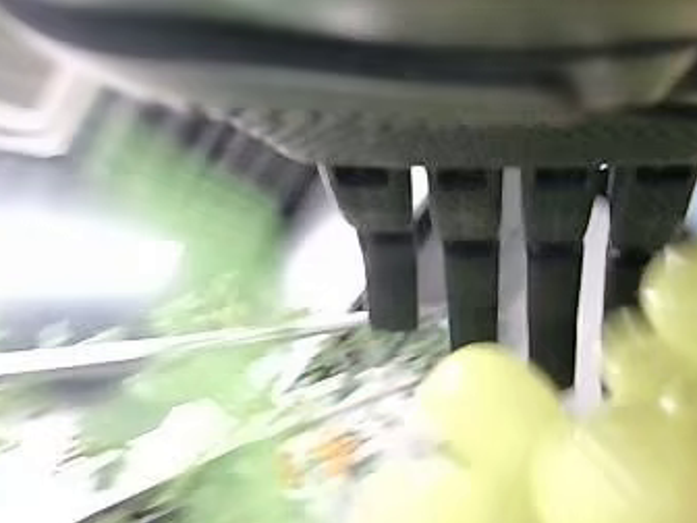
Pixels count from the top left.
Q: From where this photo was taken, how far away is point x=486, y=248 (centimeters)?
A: 13.3
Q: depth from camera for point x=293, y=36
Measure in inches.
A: 2.2
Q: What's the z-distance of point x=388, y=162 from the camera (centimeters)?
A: 8.7
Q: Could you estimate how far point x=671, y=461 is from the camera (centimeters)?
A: 8.2
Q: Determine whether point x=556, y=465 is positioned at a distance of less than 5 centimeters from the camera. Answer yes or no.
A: no
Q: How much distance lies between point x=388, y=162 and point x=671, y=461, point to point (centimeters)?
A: 5.9
